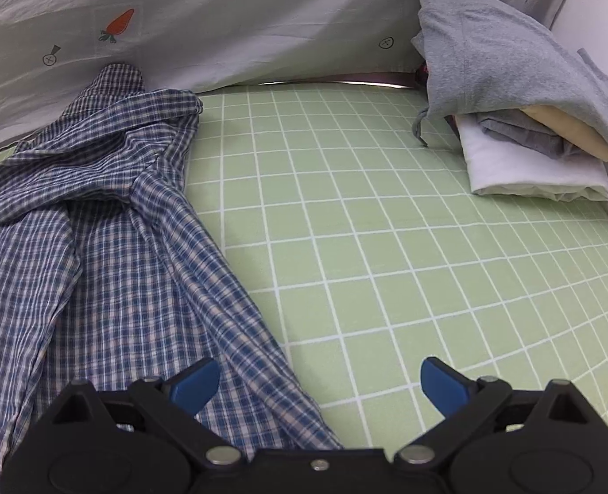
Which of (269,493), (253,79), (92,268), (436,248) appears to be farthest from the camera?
(253,79)

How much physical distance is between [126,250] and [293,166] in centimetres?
19.0

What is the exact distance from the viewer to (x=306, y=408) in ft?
0.54

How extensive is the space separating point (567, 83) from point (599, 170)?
15.2cm

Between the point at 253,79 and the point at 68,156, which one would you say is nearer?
the point at 68,156

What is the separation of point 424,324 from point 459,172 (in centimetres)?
22.9

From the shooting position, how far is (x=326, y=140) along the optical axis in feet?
1.28

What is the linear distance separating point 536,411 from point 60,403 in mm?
122

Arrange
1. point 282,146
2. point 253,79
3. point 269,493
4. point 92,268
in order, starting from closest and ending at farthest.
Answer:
point 269,493, point 92,268, point 282,146, point 253,79

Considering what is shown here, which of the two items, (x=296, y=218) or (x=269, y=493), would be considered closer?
(x=269, y=493)

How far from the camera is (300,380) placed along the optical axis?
0.661ft

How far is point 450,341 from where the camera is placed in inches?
8.86

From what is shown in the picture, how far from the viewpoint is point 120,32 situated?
0.37m

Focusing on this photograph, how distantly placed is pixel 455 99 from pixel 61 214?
40.6cm

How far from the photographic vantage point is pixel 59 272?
200 mm

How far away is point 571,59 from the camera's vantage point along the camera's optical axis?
9.86 inches

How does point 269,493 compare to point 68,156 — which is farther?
point 68,156

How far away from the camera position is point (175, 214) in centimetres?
24.1

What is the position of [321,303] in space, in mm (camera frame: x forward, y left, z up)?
(240, -13, -41)

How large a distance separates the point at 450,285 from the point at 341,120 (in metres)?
0.28

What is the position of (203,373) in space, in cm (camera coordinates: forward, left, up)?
(11.1, 3.7, -4.5)

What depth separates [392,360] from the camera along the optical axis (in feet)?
0.70

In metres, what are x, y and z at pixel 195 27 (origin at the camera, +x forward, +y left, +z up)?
(0.397, 0.163, 0.327)
